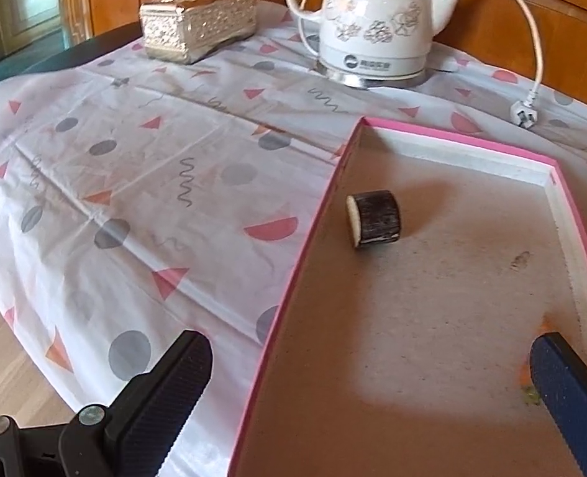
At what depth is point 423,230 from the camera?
0.857 ft

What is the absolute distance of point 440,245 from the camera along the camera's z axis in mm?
251

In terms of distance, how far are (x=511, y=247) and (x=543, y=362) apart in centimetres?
18.5

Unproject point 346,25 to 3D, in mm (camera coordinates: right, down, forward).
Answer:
(54, -253, 402)

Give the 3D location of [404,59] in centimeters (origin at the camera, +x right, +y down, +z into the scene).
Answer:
(13.0, -22.1, 41.9)

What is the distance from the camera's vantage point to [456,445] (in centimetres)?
15.7

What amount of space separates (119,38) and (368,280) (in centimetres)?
73.3

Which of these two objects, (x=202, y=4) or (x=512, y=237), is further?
(x=202, y=4)

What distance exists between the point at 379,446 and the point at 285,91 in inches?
15.18

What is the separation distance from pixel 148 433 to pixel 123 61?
642 millimetres

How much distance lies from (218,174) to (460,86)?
1.151 ft

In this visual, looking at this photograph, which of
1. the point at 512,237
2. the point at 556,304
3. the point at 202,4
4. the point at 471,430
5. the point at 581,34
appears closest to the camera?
the point at 471,430

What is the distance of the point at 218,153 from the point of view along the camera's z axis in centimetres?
34.4

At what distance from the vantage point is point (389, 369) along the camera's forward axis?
0.190m

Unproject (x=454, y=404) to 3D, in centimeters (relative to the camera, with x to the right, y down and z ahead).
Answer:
(8.0, 8.8, 17.3)

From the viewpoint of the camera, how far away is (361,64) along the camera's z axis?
0.428 metres

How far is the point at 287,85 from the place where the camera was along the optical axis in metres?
0.441

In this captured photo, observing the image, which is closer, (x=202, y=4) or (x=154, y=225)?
(x=154, y=225)

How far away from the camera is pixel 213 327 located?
21.5cm

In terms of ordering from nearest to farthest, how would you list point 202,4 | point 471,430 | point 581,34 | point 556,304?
point 471,430
point 556,304
point 581,34
point 202,4

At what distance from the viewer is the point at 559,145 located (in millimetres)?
338

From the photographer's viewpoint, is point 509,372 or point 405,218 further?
point 405,218

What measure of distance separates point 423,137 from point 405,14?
0.602 ft
